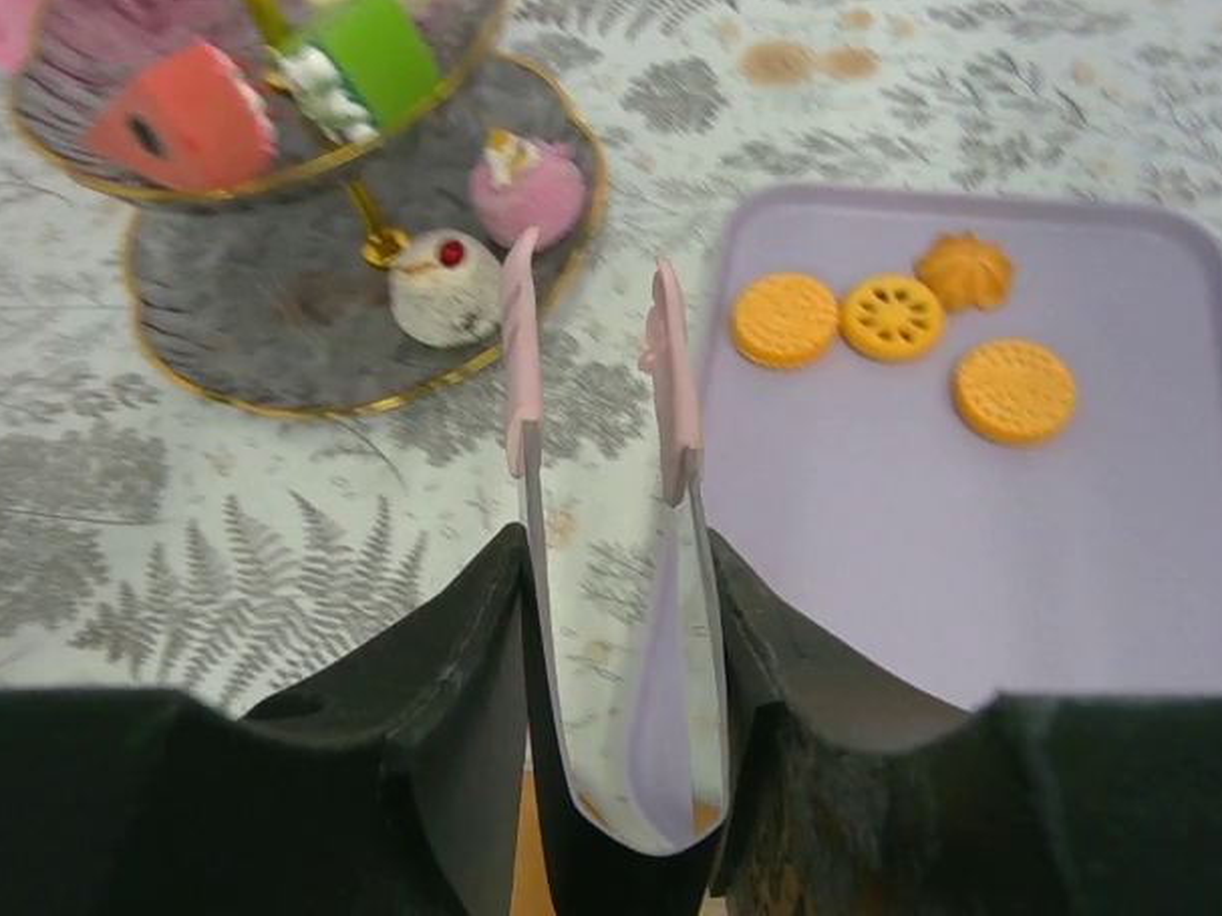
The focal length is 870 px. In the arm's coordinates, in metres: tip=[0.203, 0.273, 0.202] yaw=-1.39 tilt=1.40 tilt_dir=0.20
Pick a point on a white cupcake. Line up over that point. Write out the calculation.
White cupcake: pixel (445, 282)
Spot straight below the gripper: (692, 758)
Offset right in the picture ≈ -0.099 m
Offset up in the picture ≈ 0.202 m
Picture right, in the arm's axes = (cos(yaw), sin(yaw)) = (cos(-1.39), sin(-1.39)) = (0.180, -0.984)
Picture up, in the arm's axes = (-sin(yaw), cos(yaw)) = (0.984, 0.180)
Move = offset right × picture right + offset up × picture up = -0.099 × (0.180, -0.984) + 0.202 × (0.984, 0.180) = (0.181, 0.134) m
Goal = tip + move = (0.203, 0.273) + (0.181, 0.134) = (0.384, 0.407) m
Distance to move = √(0.181² + 0.134²) = 0.225 m
Lined up to begin with (within 0.02 m)? 0.225 ≥ 0.02, so no
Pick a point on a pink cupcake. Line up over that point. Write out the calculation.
Pink cupcake: pixel (530, 190)
Spot straight below the gripper: (692, 758)
Offset right in the picture ≈ -0.060 m
Offset up in the picture ≈ 0.248 m
Picture right, in the arm's axes = (cos(yaw), sin(yaw)) = (cos(-1.39), sin(-1.39)) = (0.180, -0.984)
Picture up, in the arm's axes = (-sin(yaw), cos(yaw)) = (0.984, 0.180)
Move = offset right × picture right + offset up × picture up = -0.060 × (0.180, -0.984) + 0.248 × (0.984, 0.180) = (0.233, 0.104) m
Goal = tip + move = (0.203, 0.273) + (0.233, 0.104) = (0.436, 0.377) m
Distance to move = √(0.233² + 0.104²) = 0.255 m
Lined up to begin with (within 0.02 m)? 0.255 ≥ 0.02, so no
